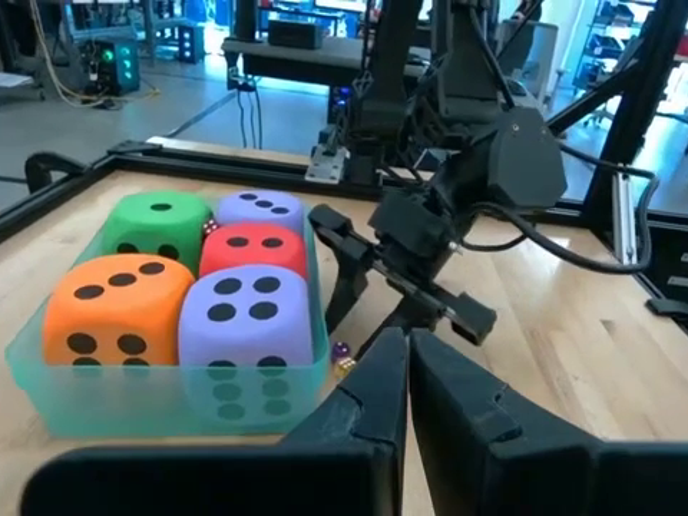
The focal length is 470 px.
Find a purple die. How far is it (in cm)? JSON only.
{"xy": [242, 323], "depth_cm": 27.5}
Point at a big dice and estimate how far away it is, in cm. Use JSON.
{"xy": [116, 300], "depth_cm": 28.6}
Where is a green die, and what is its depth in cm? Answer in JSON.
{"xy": [156, 220], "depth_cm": 38.8}
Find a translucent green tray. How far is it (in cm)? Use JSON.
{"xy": [96, 402], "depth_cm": 28.4}
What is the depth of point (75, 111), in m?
3.832
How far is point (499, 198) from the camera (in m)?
0.322
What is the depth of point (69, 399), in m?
0.281
